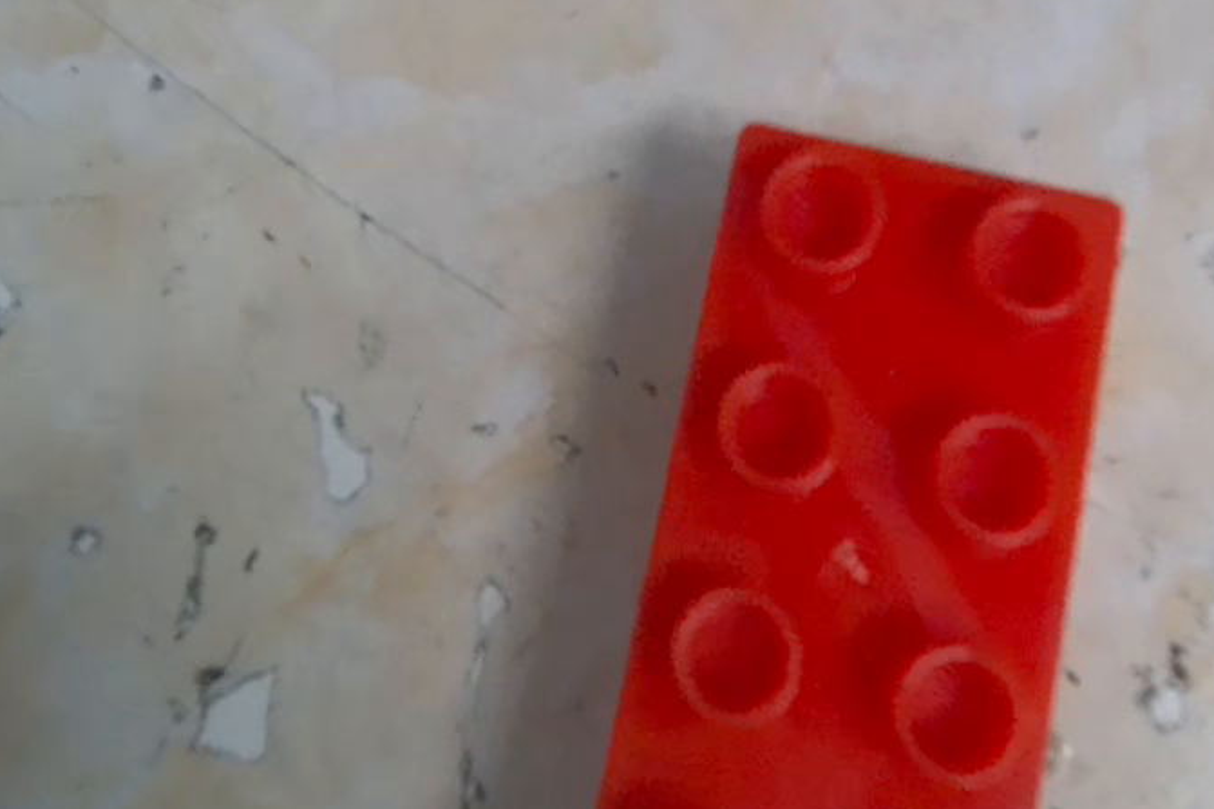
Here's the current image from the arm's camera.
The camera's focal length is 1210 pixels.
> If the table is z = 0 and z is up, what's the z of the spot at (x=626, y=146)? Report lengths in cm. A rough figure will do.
Its height is 0 cm.
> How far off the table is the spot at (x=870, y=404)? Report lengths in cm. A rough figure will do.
It's 2 cm up.
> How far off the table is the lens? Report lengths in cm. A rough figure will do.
The camera is at 11 cm.
